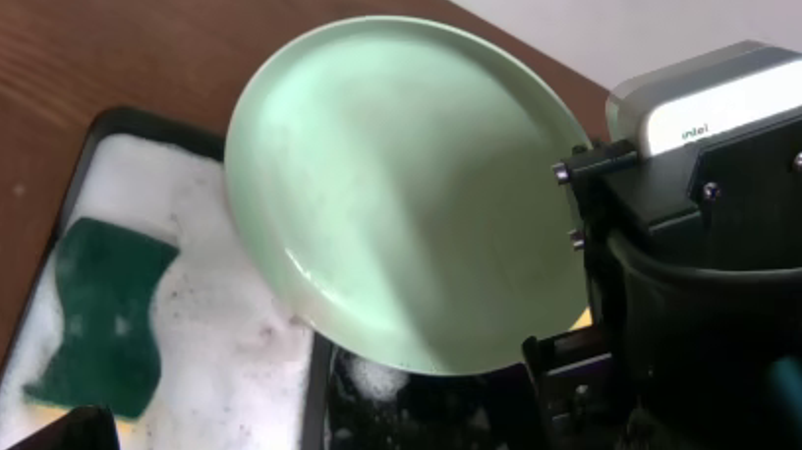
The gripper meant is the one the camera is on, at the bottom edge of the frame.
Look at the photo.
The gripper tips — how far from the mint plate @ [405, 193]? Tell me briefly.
20.4 cm in a straight line.
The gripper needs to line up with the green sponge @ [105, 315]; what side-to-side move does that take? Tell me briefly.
For the green sponge @ [105, 315]: 15.7 cm left.
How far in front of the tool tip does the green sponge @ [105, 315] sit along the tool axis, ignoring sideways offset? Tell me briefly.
24.2 cm in the pointing direction.
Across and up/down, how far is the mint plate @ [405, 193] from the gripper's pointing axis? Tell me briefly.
Move 1.7 cm right and 4.9 cm down.
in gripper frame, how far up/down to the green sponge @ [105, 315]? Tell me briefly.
Shift 14.9 cm down.
